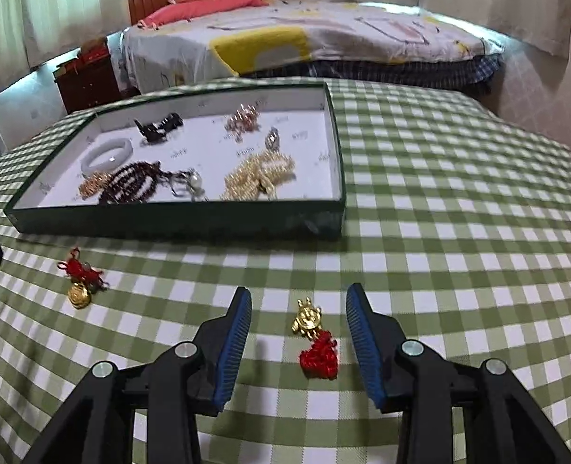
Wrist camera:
> Judging from the image, how far is the spot at pixel <196, 143> from the spot at pixel <502, 219> (mm)? A rough figure will do. Tell me briefly.
About 301 mm, straight-line.
> Estimate the camera's range to the spot at pixel <53, 217>. [mm] A rough figure will do. Answer in a sentence.
I'd say 188 mm.
> How far is the spot at pixel <116, 98> beyond the spot at pixel <502, 219> as seen from the camera (mm)? A rough figure will do. Answer in a sentence.
It's 1549 mm farther away.
> Say which is more distant from the camera: the spot at pixel <196, 143> or the spot at pixel <379, 40>. Answer in a sentence.
The spot at pixel <379, 40> is further away.
> Does the spot at pixel <453, 141> sit beyond the 550 mm mark from the camera? (yes/no)
No
> How far is the spot at pixel <504, 161> from where the picture was taken (mm)? A rough figure will do. Answer in a sentence.
The spot at pixel <504, 161> sits about 248 mm away.
> Could you work out the distance between the spot at pixel <504, 161> and the spot at pixel <53, 217> (mm)? A rough figure will do. Answer in a sentence.
I get 452 mm.
